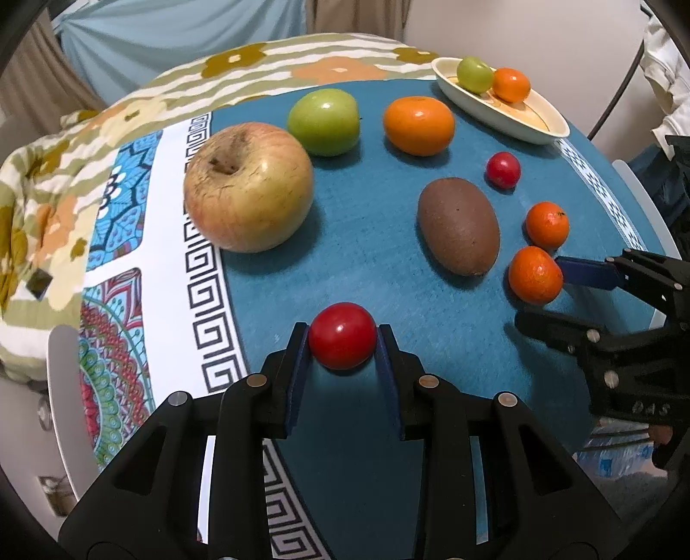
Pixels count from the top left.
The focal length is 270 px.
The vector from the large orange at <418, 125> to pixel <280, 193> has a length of 12.0 cm.
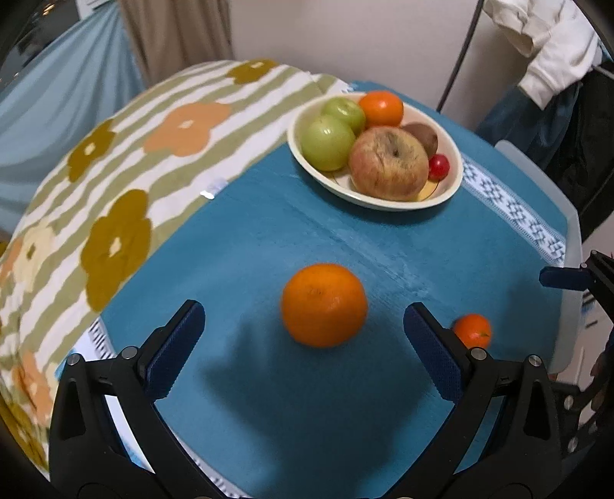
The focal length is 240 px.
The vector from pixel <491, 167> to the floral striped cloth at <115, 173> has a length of 86.7 cm.
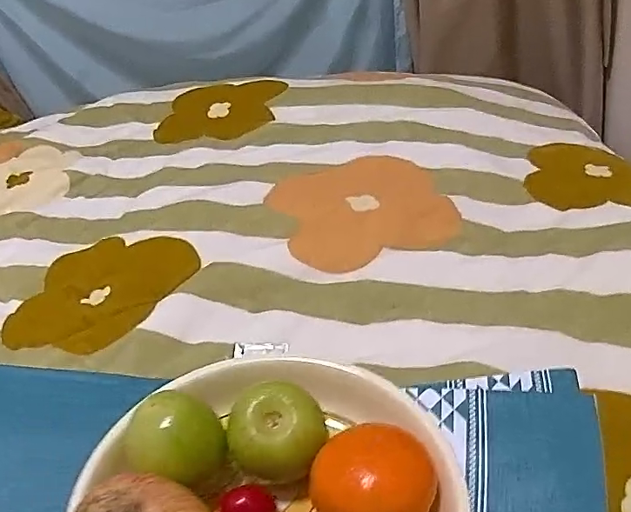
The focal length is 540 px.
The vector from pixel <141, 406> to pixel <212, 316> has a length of 39.1 cm.
